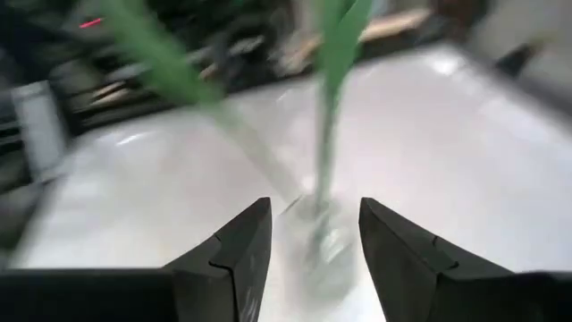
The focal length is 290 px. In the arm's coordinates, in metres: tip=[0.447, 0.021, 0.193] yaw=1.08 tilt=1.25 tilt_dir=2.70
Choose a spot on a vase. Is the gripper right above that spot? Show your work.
Vase: at (317, 233)
Going straight down, the gripper lands: below the picture
Gap right in the picture ≈ -0.003 m
Gap up in the picture ≈ 0.124 m
Picture right, in the arm's axes = (cos(yaw), sin(yaw)) = (cos(1.08), sin(1.08)) = (0.471, 0.882)
Picture up, in the arm's axes = (-sin(yaw), cos(yaw)) = (-0.882, 0.471)
Move = gap right × picture right + gap up × picture up = -0.003 × (0.471, 0.882) + 0.124 × (-0.882, 0.471) = (-0.111, 0.056) m
Target = tip + move = (0.447, 0.021) + (-0.111, 0.056) = (0.336, 0.077) m
Length of the move = √((-0.111)² + 0.056²) = 0.124 m
Lined up (within 0.02 m)? 0.124 ≥ 0.02, so no
